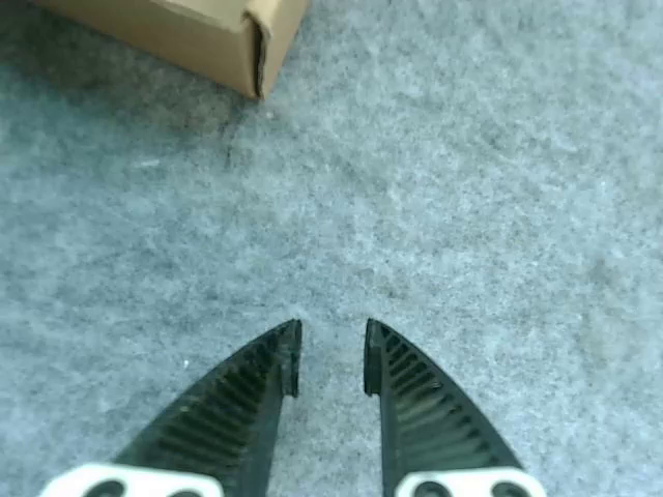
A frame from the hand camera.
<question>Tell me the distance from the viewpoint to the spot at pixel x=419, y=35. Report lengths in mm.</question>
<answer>147 millimeters</answer>
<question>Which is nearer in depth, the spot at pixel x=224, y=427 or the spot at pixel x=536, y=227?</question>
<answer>the spot at pixel x=224, y=427</answer>
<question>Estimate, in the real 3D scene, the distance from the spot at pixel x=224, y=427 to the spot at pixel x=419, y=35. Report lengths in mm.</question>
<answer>126 millimeters</answer>
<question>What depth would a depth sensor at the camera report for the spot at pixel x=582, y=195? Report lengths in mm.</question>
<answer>150 millimeters</answer>
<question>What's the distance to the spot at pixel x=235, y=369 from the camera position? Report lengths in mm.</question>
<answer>100 millimeters</answer>
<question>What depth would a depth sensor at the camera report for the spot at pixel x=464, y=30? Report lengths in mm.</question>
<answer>150 millimeters</answer>
